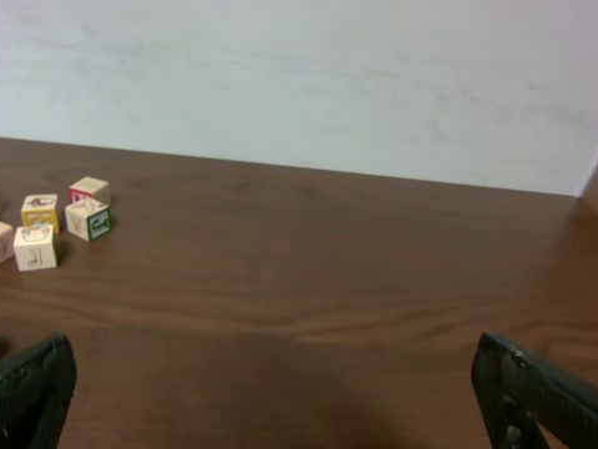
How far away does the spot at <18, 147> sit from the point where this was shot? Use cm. approx. 53.0 cm
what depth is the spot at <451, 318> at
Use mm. approx. 382 mm
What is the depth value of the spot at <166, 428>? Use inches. approx. 9.6 in
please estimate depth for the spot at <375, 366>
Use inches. approx. 12.5 in
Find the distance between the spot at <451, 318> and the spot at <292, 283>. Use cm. approx. 14.9 cm
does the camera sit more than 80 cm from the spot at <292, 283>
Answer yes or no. no
